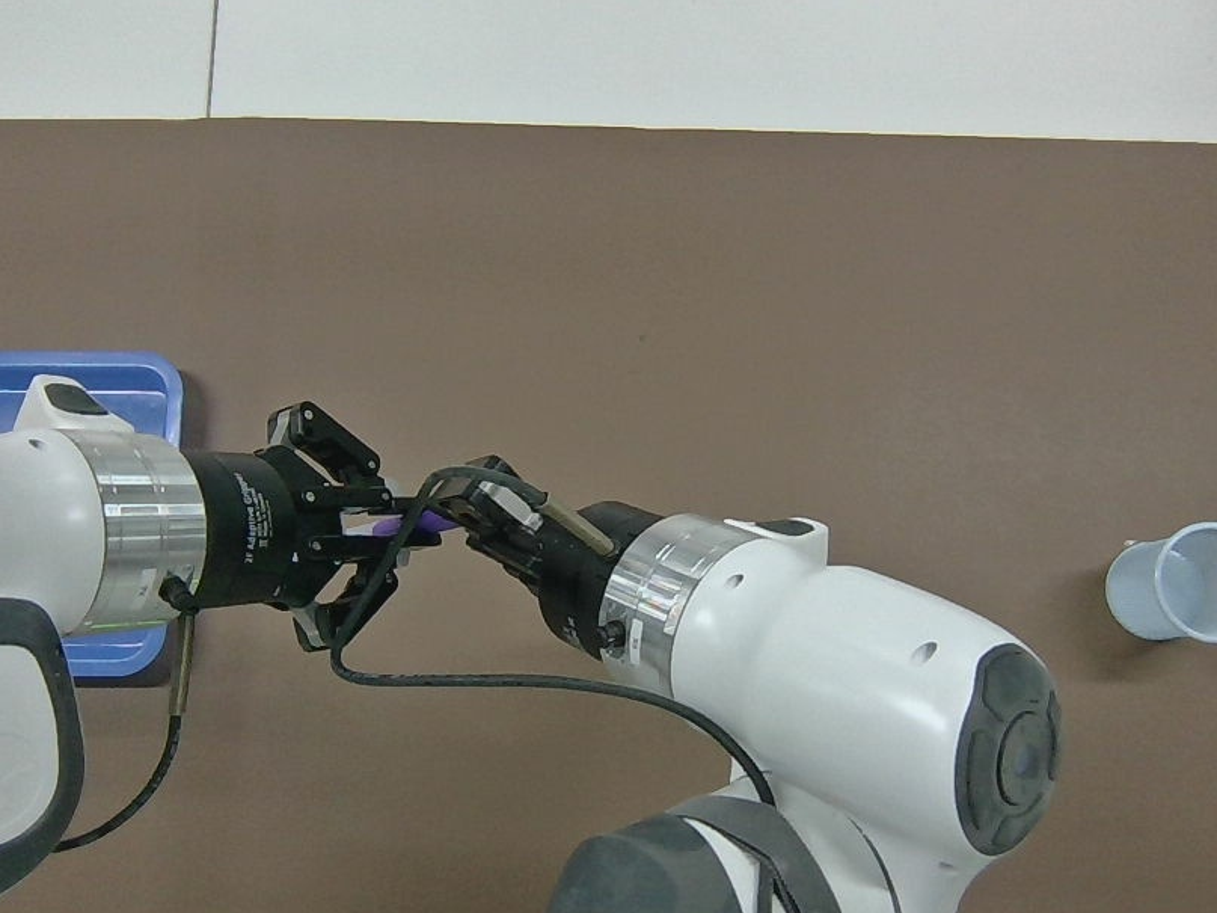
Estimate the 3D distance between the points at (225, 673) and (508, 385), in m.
0.339
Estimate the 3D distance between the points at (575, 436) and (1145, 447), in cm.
49.4
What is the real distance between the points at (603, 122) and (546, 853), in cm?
64.0
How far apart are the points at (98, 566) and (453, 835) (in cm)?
49.6
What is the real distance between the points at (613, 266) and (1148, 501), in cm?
50.9
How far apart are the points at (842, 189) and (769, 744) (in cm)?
68.2
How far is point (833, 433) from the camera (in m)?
0.896
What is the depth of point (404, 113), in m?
0.931
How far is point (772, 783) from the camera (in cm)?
41.0
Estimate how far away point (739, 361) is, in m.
0.905
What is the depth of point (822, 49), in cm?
94.8
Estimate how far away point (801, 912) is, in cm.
36.2
